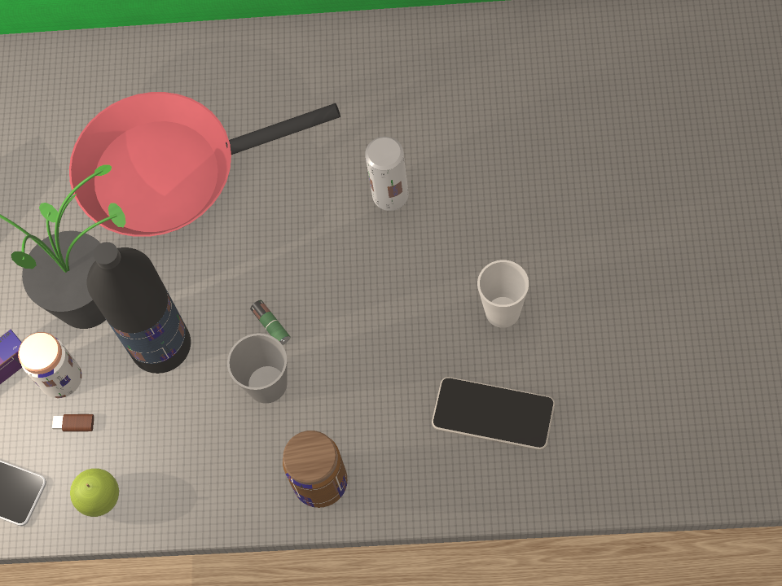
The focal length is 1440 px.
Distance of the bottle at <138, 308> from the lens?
around 182 cm
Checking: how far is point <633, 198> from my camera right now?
around 208 cm
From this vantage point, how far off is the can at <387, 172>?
around 199 cm
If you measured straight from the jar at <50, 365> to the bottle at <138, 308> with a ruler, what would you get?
around 19 cm
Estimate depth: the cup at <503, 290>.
around 202 cm
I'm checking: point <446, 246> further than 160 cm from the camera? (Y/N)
Y
